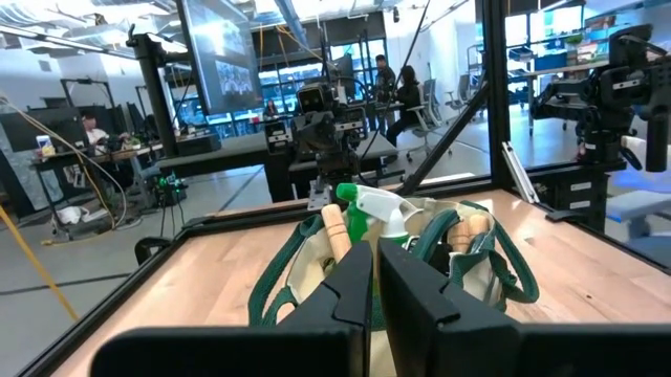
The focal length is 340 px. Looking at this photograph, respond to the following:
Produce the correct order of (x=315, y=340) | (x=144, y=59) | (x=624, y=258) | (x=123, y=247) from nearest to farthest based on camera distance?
(x=315, y=340) → (x=624, y=258) → (x=144, y=59) → (x=123, y=247)

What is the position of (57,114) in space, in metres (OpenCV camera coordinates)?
(-3.066, -0.844, 3.659)

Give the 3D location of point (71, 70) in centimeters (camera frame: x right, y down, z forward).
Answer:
(-370.9, -169.0, 467.0)

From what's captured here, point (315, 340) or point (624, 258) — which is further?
point (624, 258)

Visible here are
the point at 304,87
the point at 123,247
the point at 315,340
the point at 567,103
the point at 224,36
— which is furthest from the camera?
the point at 123,247

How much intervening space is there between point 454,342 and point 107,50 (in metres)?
5.920

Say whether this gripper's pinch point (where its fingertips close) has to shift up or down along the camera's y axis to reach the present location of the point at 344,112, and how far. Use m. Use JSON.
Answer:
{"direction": "up", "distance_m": 0.158}

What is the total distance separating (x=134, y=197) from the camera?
442.4cm

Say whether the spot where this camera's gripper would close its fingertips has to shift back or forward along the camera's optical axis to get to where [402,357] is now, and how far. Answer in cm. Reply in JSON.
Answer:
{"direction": "back", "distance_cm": 3.0}

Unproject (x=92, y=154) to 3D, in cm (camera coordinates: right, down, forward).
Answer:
(-281.5, -43.0, 385.3)

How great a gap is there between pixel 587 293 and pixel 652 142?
50.8 centimetres

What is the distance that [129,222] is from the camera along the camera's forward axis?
4090 mm

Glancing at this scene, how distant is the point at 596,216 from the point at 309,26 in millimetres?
4519

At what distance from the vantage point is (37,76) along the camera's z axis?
4407 mm

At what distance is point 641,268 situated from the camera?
1.310ft

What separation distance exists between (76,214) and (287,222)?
4.360 metres

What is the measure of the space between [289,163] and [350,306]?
41.19 inches

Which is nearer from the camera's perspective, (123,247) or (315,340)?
(315,340)

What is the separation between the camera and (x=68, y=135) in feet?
12.200

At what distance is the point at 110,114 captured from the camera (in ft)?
14.691

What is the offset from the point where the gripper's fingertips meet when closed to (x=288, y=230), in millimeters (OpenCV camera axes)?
(-114, 62, 601)

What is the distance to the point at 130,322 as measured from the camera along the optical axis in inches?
18.32

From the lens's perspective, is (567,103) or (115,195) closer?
(567,103)

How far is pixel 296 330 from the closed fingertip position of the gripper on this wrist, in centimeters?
7.5

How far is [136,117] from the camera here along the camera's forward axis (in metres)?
4.739

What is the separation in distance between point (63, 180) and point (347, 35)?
400.3 centimetres

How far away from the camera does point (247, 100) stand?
1.294 metres
